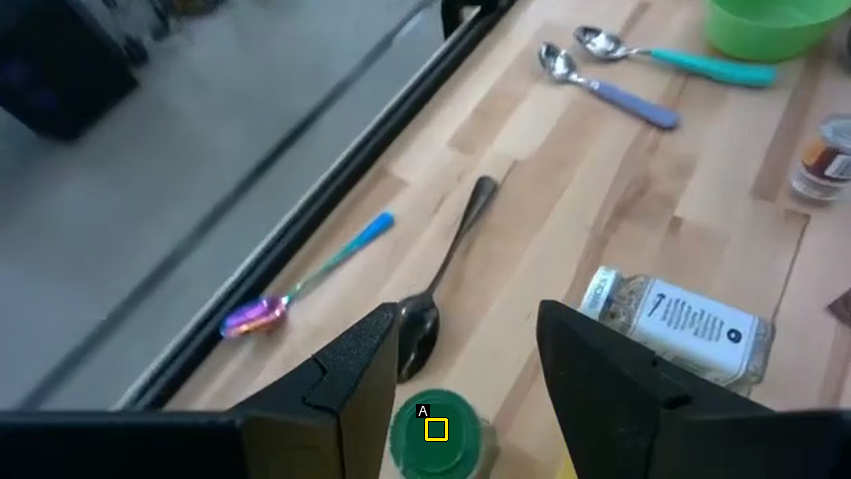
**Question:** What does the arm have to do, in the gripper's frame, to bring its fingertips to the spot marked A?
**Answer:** 0.007 m left; 0.099 m down; 0.068 m forward

